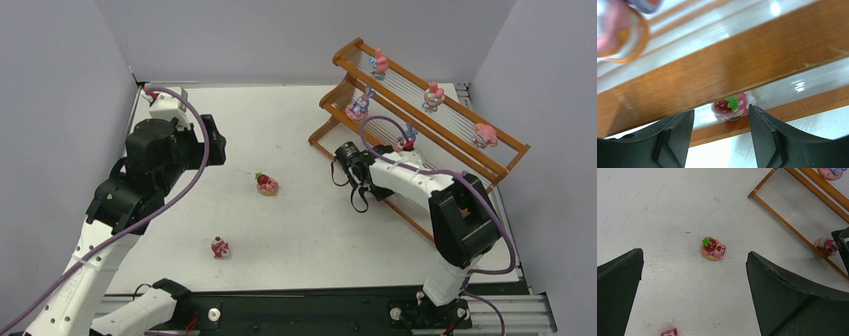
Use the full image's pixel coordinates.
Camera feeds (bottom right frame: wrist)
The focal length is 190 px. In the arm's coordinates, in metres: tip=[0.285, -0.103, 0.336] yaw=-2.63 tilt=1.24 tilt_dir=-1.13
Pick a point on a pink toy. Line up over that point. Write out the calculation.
Pink toy: at (713, 248)
Going straight down, the gripper lands at: (671, 285)
Offset right in the image ≈ 0.090 m
Offset up in the image ≈ 0.083 m
Image right, in the arm's axes = (cos(yaw), sin(yaw)) = (cos(-2.63), sin(-2.63)) = (-0.872, -0.490)
Image up, in the arm's axes = (-sin(yaw), cos(yaw)) = (0.490, -0.872)
Move = offset right × image right + offset up × image up = 0.090 × (-0.872, -0.490) + 0.083 × (0.490, -0.872) = (-0.038, -0.116) m
New position = tip + move = (0.285, -0.103) + (-0.038, -0.116) = (0.247, -0.219) m
Length of the move = √((-0.038)² + (-0.116)²) = 0.122 m
Lined up to begin with (within 0.02 m)? 0.122 ≥ 0.02, so no
